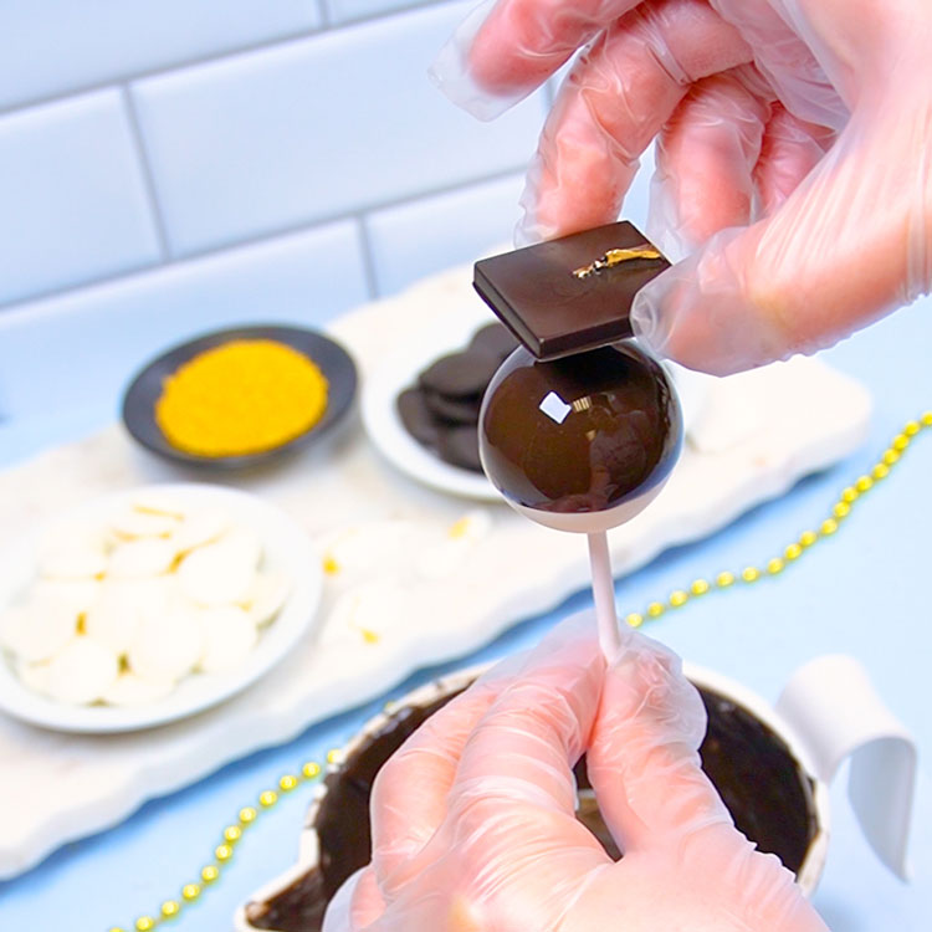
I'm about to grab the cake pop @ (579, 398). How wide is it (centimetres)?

3.7

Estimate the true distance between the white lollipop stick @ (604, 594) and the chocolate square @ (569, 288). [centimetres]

6.8

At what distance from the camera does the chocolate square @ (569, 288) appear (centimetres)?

42.4

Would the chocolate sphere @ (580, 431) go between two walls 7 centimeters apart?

Yes.

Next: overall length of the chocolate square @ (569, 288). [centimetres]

3.7

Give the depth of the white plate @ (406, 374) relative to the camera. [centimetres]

71.2

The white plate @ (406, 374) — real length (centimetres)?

11.1

